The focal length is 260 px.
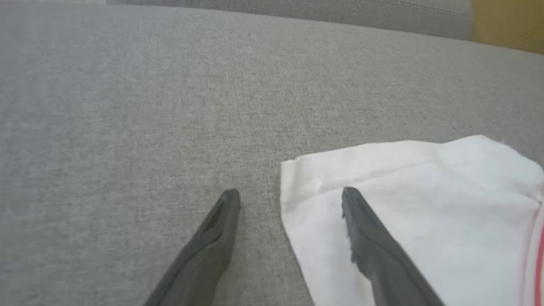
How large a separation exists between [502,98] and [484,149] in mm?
91

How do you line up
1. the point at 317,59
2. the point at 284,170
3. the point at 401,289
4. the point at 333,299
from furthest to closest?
1. the point at 317,59
2. the point at 284,170
3. the point at 333,299
4. the point at 401,289

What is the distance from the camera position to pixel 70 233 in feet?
0.298

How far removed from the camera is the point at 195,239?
78 mm

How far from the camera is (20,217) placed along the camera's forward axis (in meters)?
0.092

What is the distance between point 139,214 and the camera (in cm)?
9.8

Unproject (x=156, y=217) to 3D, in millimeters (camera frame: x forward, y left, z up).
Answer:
(98, 43, -24)

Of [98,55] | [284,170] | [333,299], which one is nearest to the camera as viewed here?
[333,299]

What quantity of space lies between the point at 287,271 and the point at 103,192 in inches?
2.99

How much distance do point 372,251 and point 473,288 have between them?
59 millimetres

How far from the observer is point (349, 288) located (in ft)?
0.294

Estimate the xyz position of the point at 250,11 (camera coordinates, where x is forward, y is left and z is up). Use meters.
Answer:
(0.321, 0.025, 0.167)

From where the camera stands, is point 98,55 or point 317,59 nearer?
point 98,55

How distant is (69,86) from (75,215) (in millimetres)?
70

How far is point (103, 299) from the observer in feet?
0.266

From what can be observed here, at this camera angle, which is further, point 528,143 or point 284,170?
point 528,143

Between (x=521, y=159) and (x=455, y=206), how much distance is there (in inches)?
2.05

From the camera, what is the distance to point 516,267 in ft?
0.322

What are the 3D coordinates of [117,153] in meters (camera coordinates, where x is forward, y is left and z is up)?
(0.112, 0.064, 0.000)

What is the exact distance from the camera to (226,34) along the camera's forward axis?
178mm

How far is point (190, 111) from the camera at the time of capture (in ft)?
0.428
